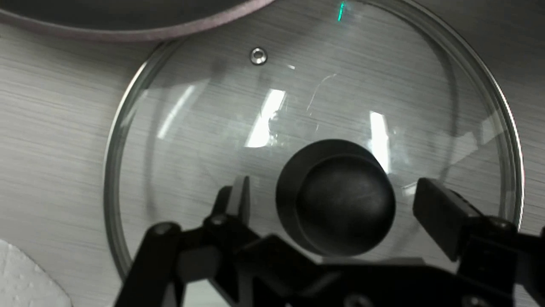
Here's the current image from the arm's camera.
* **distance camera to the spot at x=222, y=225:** 11.3 cm
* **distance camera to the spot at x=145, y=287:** 8.5 cm
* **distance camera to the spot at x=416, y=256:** 25.0 cm
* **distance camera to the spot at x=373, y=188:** 13.4 cm
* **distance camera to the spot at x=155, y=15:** 16.9 cm
